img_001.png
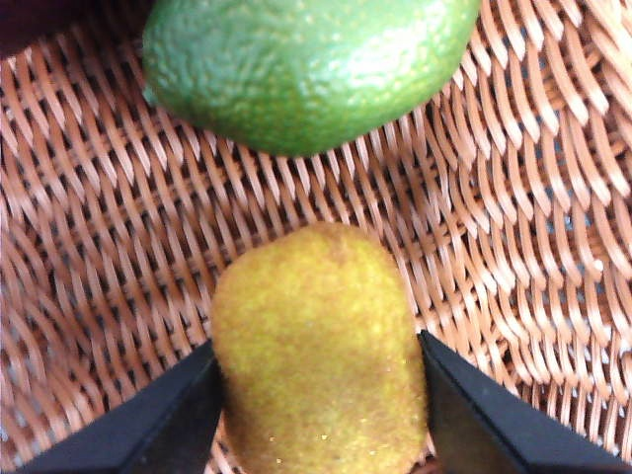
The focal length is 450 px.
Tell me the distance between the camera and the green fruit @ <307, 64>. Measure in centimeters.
9.5 centimeters

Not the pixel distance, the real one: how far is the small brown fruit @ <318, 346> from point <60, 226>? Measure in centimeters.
9.2 centimeters

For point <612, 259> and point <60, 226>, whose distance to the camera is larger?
point <60, 226>

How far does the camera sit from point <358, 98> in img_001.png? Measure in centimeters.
10.1 centimeters

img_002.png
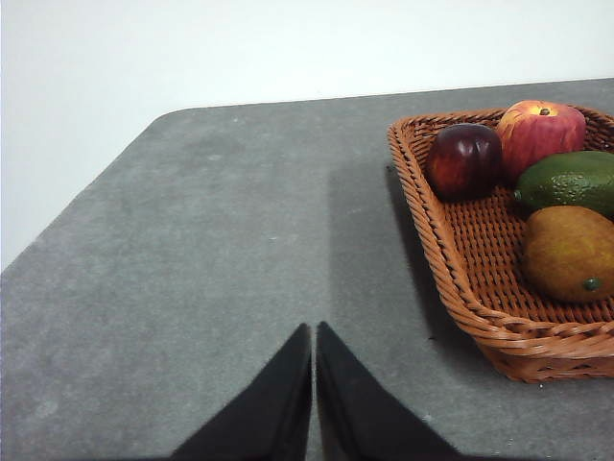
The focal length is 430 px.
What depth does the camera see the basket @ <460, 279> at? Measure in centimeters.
22.1 centimeters

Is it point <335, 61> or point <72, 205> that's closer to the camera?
point <72, 205>

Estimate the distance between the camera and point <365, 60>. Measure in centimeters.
67.0 centimeters

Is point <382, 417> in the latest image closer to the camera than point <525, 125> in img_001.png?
yes

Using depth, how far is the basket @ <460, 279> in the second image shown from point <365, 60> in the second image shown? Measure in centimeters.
53.2 centimeters

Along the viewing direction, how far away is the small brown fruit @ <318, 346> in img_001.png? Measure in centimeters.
9.8 centimeters

